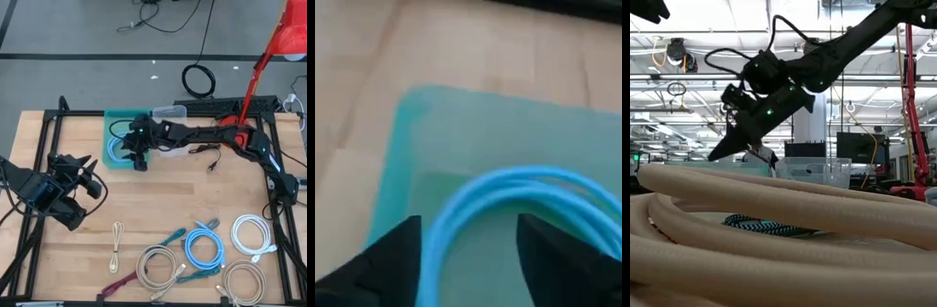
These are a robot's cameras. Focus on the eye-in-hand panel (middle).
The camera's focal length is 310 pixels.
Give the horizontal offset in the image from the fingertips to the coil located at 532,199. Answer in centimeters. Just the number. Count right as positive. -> +5
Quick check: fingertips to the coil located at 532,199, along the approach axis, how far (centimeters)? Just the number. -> 8
